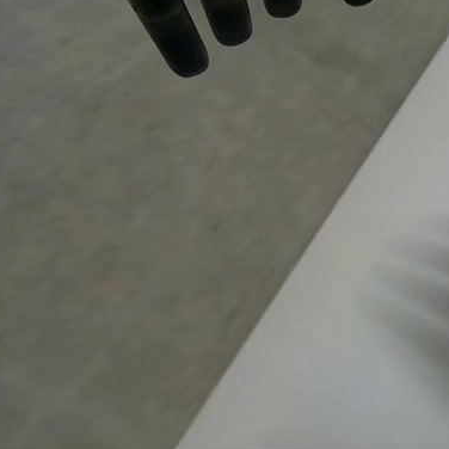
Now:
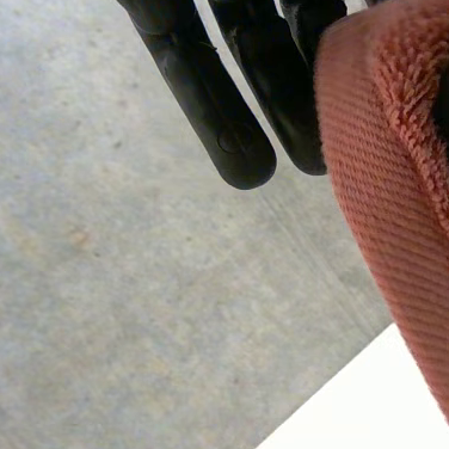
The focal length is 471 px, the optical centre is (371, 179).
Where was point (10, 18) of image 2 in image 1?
out of view
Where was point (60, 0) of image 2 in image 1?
out of view
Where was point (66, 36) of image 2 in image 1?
out of view
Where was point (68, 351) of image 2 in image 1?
out of view
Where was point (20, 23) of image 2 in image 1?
out of view
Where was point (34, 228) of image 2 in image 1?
out of view
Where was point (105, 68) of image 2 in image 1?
out of view
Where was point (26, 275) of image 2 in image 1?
out of view
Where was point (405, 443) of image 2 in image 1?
out of view
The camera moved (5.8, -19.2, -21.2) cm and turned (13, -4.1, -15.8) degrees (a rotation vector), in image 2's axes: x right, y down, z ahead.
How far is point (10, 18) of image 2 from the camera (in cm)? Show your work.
Match in image 1: out of view, so can't triangulate
Estimated depth ≈ 61.8 cm
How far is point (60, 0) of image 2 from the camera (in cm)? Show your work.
Match in image 1: out of view, so can't triangulate
Estimated depth ≈ 64.0 cm
